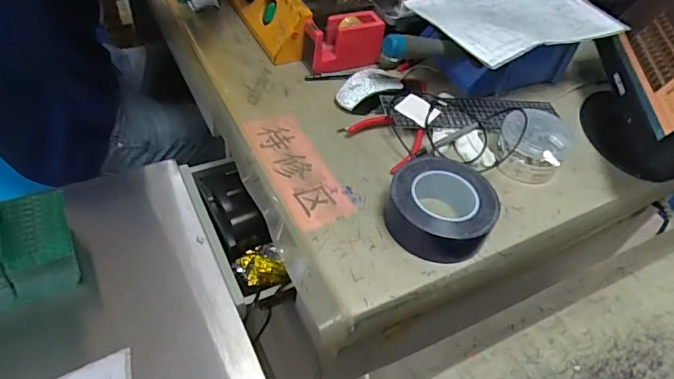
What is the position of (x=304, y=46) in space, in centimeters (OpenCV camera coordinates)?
(-5.4, -24.0, 79.1)

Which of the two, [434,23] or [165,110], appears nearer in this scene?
[434,23]

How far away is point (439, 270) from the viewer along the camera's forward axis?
554mm

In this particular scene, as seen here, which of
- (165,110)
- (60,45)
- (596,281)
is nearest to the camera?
(596,281)

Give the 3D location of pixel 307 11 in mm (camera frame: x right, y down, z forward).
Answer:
(-48, -288, 762)

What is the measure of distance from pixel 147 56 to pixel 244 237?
2.386 ft

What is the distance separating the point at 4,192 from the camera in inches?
29.64

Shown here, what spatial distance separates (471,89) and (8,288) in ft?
2.315

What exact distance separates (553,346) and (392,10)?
0.583 meters

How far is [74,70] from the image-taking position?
2.881 ft

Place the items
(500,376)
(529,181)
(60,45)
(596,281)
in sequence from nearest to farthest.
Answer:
1. (500,376)
2. (596,281)
3. (529,181)
4. (60,45)

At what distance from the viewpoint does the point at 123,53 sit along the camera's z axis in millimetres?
1164

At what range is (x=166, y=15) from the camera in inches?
36.96

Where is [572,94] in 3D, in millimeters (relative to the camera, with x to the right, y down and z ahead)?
(421, -170, 841)

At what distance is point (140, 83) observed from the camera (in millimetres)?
1153

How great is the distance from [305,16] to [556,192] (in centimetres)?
47.1

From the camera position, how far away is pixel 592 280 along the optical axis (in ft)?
1.933

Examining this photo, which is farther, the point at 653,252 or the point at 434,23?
the point at 434,23

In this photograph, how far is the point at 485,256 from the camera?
0.584m

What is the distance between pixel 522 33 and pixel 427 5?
0.163 m

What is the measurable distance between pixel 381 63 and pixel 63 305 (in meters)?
0.614

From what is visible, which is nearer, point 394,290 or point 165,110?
point 394,290

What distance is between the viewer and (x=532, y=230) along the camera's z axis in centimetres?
61.3
